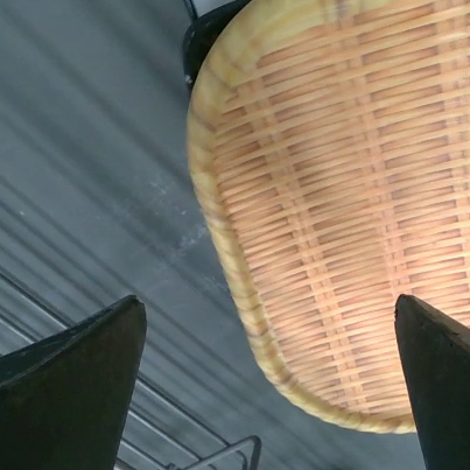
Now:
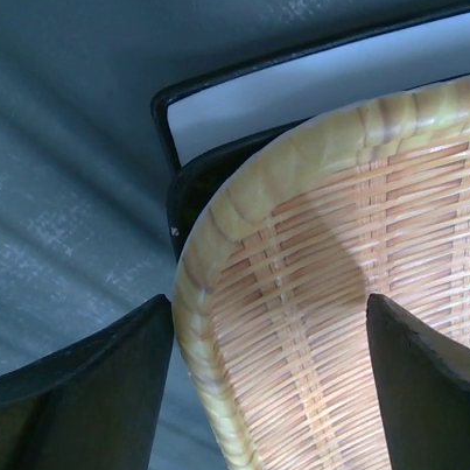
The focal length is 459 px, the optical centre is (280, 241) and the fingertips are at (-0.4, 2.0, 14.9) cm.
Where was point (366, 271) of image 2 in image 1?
[359, 142]
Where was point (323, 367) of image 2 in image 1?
[324, 239]
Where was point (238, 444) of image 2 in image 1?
[241, 286]
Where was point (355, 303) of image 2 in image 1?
[351, 176]
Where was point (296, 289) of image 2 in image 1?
[291, 148]
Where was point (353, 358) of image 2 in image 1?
[355, 237]
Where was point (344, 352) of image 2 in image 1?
[344, 227]
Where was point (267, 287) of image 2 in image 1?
[264, 140]
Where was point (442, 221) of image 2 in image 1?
[428, 95]
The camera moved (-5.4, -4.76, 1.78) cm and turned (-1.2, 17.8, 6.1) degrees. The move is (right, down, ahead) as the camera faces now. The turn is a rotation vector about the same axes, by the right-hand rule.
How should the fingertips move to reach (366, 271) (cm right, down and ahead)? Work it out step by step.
Match in image 1: (359, 142)
Lens distortion: small
With the camera's turn undone = (359, 142) rotated by (1.2, -17.8, -6.1) degrees = (204, 132)
Parallax in x = 204 - 366 = -162 px
Pixels from centre = 204 - 280 = -76 px
Depth = (focal length * move right - pixels from centre * move ahead) / parallax = (459 * (-5.4) - (-76) * 1.78) / (-162) = (-2478.6 - (-135.28)) / (-162) = -2343.32 / (-162) = 14.5 cm
Right of the camera = (x - centre x) * depth / focal length = (366 - 280) * 14.5 / 459 = 2.7 cm
Down from the camera = (y - centre y) * depth / focal length = (271 - 241) * 14.5 / 459 = 0.9 cm
Offset = (right, down, depth) - fingertips = (2.7, 0.9, 14.5) - (-0.4, 2.0, 14.9) = (3.1, -1.1, -0.4) cm
Would the fingertips close on that exact spot? maybe
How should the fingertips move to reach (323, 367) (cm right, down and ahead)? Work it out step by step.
Match in image 1: (324, 239)
Lens distortion: small
With the camera's turn undone = (324, 239) rotated by (1.2, -17.8, -6.1) degrees = (179, 232)
Parallax in x = 179 - 323 = -144 px
Pixels from centre = 179 - 280 = -101 px
Depth = (focal length * move right - pixels from centre * move ahead) / parallax = (459 * (-5.4) - (-101) * 1.78) / (-144) = (-2478.6 - (-179.78)) / (-144) = -2298.82 / (-144) = 16.0 cm
Right of the camera = (x - centre x) * depth / focal length = (323 - 280) * 16.0 / 459 = 1.5 cm
Down from the camera = (y - centre y) * depth / focal length = (367 - 241) * 16.0 / 459 = 4.4 cm
Offset = (right, down, depth) - fingertips = (1.5, 4.4, 16.0) - (-0.4, 2.0, 14.9) = (1.9, 2.4, 1.1) cm
Would the fingertips close on that exact spot? no
